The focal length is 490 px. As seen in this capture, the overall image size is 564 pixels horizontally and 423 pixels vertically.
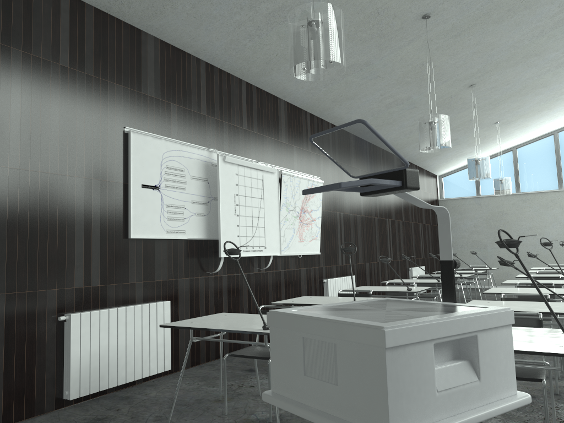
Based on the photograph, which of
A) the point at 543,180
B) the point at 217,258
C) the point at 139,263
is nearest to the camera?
the point at 139,263

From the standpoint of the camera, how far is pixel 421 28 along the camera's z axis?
20.0 ft

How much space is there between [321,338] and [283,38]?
4708 mm

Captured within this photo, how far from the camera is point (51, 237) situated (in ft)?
12.0

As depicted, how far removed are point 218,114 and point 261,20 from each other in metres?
1.13

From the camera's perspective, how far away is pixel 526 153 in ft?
43.6

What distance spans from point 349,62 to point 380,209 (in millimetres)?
4137

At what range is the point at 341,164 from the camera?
163 cm

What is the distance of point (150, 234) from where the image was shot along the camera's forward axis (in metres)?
4.45

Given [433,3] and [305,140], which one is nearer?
[433,3]

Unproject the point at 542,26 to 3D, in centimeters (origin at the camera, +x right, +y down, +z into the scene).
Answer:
(370, -263, 694)

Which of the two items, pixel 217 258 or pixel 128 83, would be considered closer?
pixel 128 83

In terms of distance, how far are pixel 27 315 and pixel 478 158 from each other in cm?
694

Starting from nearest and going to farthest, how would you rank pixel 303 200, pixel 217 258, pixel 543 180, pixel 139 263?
pixel 139 263 → pixel 217 258 → pixel 303 200 → pixel 543 180

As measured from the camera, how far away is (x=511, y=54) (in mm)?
7569

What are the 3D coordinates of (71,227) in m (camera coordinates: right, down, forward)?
(-1.64, 0.13, 3.81)

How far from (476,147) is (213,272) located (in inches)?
371

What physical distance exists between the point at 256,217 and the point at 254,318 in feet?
7.35

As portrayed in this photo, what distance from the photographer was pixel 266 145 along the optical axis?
6.37 meters

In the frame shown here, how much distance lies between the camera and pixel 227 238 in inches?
202

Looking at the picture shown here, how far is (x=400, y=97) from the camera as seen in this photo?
26.1 feet

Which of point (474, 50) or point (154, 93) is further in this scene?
point (474, 50)

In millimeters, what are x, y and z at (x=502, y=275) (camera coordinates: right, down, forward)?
(5945, 1729, 13164)
